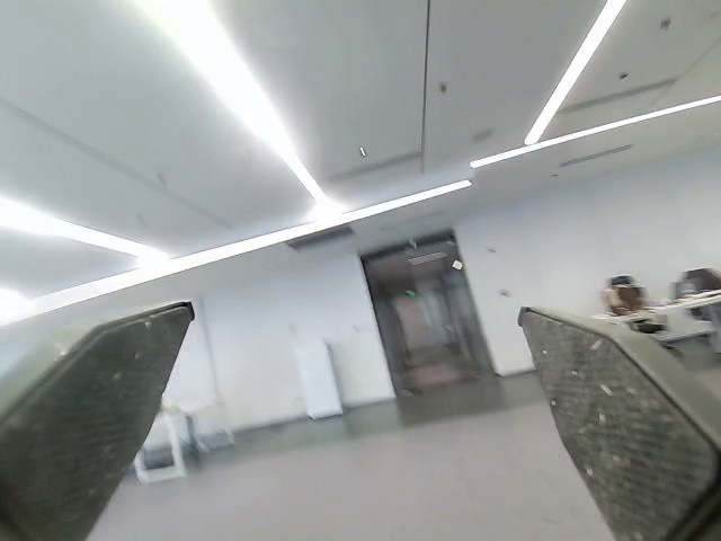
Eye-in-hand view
what is distance of the spot at pixel column 657, row 386 to the camera

5.3 centimeters

Is the separation between the spot at pixel column 106, row 390 and the camera under 3 centimeters?

No

What's the camera depth reading for the spot at pixel column 114, row 358?

6.2 centimeters

Range to the spot at pixel column 345, row 43?

184.1 centimeters

I want to know how far the spot at pixel column 115, row 352 is from the camera.

6.3 centimeters

Is the spot at pixel column 46, row 34 further away from the camera than the spot at pixel column 602, row 344?

Yes

Please estimate how far the spot at pixel column 602, row 344 lies from the spot at pixel column 345, row 43.

222.8 centimeters

